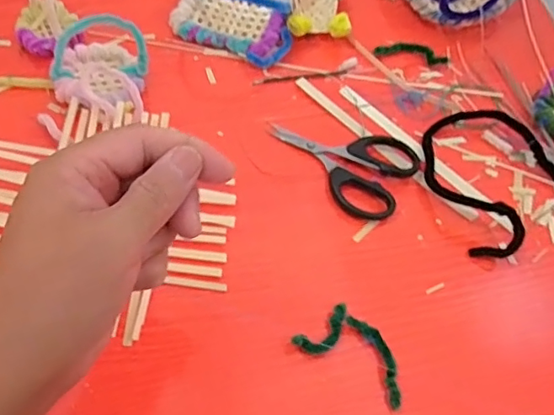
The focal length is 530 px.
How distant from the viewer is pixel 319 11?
0.505 m

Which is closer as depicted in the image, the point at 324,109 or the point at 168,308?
the point at 168,308

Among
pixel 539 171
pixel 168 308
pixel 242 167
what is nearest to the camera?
pixel 168 308

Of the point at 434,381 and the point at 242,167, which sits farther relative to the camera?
the point at 242,167

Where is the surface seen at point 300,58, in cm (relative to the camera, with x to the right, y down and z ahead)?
(1.5, -12.5, 48.7)

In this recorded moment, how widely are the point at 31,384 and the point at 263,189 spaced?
0.796 ft

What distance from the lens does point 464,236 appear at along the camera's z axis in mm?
409

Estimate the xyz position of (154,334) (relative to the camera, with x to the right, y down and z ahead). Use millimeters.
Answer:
(-79, 81, 317)

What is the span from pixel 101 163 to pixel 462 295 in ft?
0.870

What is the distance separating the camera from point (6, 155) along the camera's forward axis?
349 millimetres

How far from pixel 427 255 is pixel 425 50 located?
19.3 centimetres

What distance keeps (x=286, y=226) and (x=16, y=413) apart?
0.235m

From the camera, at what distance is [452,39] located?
0.512 metres

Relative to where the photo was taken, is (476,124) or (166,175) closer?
(166,175)

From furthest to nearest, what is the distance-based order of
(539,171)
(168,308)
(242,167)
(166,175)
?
(539,171)
(242,167)
(168,308)
(166,175)

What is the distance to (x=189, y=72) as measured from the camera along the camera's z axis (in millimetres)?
451

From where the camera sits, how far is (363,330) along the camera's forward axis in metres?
0.341

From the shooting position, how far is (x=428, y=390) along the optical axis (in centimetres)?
33.3

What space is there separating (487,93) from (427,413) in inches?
10.80

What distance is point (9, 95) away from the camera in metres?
0.406

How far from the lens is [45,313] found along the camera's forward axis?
17.9 cm

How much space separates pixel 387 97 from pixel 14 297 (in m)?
0.359

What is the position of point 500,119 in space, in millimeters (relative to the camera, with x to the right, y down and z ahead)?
(167, -63, 458)
